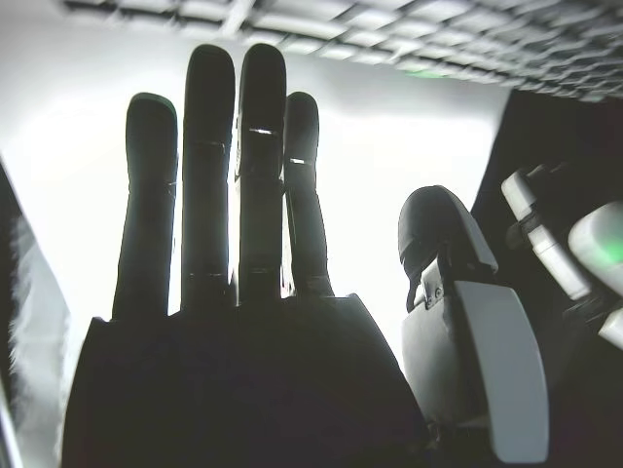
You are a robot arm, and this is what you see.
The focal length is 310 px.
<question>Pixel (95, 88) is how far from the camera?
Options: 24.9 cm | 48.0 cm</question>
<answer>24.9 cm</answer>
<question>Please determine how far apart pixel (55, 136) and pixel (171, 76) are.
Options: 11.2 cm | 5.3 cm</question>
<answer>11.2 cm</answer>
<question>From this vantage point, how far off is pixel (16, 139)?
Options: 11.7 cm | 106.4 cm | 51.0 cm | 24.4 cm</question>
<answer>24.4 cm</answer>
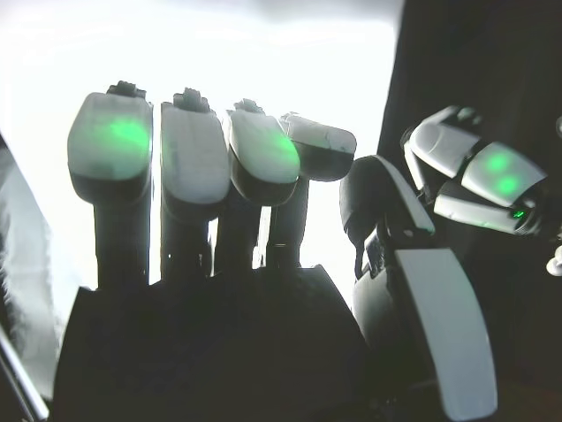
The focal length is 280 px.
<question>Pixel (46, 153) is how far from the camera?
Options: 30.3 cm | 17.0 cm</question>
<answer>30.3 cm</answer>
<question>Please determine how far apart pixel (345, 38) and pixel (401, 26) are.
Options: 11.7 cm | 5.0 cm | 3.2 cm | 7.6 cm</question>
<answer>11.7 cm</answer>
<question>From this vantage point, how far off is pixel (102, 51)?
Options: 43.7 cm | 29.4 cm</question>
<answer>29.4 cm</answer>
